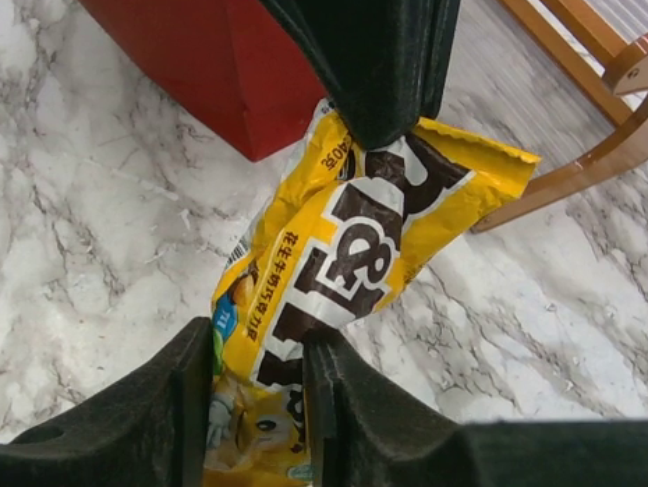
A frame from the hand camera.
Operator: how far away is the yellow snack packet at pixel (351,260) from the camera in this shot
No need to be exact.
Robot: 12 centimeters
Operator: how far away is the surface at (403,66) from the camera in this shot
No need to be exact.
Robot: 11 centimeters
Operator: how far away is the surface at (399,173) from the camera in this shot
No need to be exact.
Robot: 12 centimeters
Operator: Find the distance between the surface at (403,66) and the surface at (431,23). No need to be exact.
Robot: 1 centimeter
Operator: What's the camera depth reading for the surface at (591,300)? No need to be exact.
Robot: 43 centimeters
Operator: Quick check: how far is the yellow snack packet at pixel (351,260) from the surface at (464,177)? No need to be exact.
Robot: 3 centimeters
Operator: Which has the lower depth value, the surface at (241,101) or the surface at (431,23)?
Robot: the surface at (431,23)
